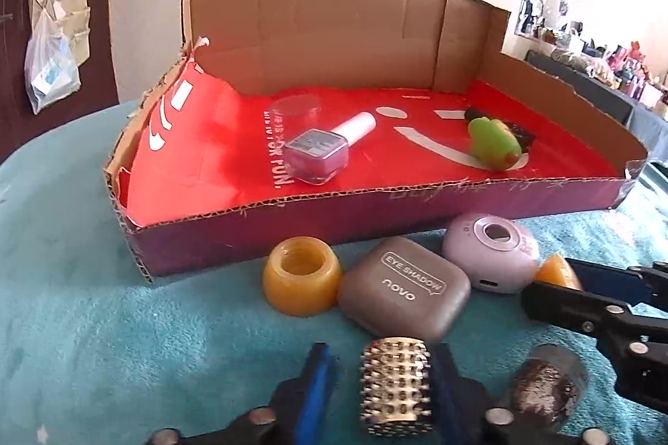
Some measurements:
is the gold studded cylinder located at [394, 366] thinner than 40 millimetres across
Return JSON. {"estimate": true}
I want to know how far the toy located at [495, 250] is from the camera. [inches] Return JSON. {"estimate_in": 5.9}
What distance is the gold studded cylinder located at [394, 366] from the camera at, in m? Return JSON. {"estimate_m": 0.106}
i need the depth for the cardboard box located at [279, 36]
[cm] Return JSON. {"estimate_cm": 27.0}
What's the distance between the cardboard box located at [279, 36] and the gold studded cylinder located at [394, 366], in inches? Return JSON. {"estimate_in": 13.4}
